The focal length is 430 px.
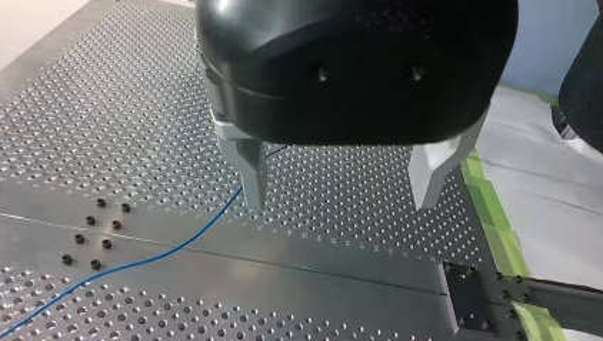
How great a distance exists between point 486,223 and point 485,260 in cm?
8.2

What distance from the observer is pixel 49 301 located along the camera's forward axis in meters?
0.431

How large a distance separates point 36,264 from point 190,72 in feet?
1.556

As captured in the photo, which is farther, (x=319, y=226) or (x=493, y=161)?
(x=493, y=161)

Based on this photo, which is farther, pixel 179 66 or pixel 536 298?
pixel 179 66

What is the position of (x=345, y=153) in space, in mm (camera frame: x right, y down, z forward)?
(74, -29, 736)

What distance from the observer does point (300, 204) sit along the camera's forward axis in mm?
616

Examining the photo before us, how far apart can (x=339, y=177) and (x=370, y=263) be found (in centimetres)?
16.8

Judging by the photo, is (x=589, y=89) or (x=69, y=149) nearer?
(x=69, y=149)

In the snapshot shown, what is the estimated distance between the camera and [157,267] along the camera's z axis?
48.8 cm

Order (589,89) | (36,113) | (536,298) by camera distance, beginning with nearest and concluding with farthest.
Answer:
(536,298) < (36,113) < (589,89)

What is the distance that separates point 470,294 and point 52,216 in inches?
20.42

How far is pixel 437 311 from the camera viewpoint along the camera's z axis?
521 mm

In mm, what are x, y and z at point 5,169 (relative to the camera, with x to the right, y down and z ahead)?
(-373, -2, 551)

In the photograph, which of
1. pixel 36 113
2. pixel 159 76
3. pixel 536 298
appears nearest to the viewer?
pixel 536 298

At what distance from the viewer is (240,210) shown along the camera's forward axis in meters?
0.582

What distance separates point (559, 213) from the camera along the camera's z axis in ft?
2.420

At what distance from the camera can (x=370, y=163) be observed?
0.729m

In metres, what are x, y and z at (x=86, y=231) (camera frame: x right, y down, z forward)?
(-0.248, 0.071, 0.505)

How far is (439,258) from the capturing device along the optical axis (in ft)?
1.933

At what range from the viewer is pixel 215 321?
1.489 feet

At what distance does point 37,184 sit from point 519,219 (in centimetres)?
69.9

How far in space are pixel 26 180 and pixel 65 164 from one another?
0.049 metres
